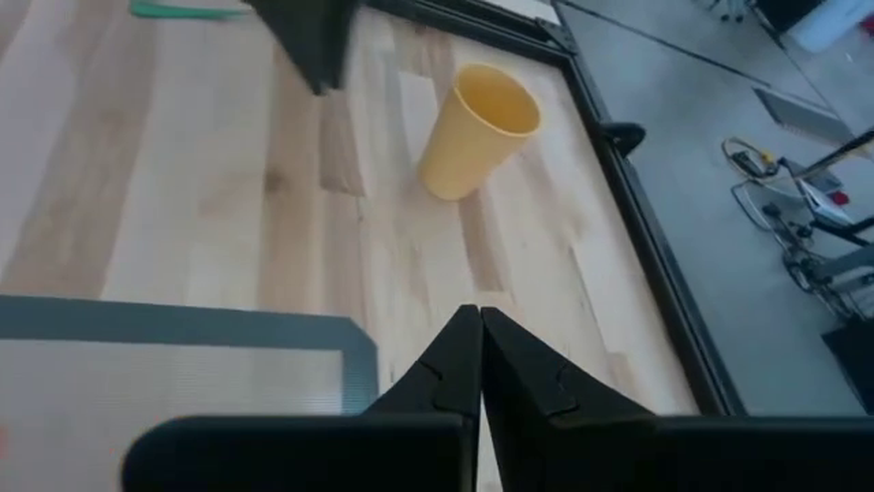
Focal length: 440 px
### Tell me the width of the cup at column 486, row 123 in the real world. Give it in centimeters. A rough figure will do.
~7 centimeters

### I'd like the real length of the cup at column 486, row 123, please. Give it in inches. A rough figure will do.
~5 inches

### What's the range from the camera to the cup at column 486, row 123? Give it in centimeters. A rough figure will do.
~33 centimeters

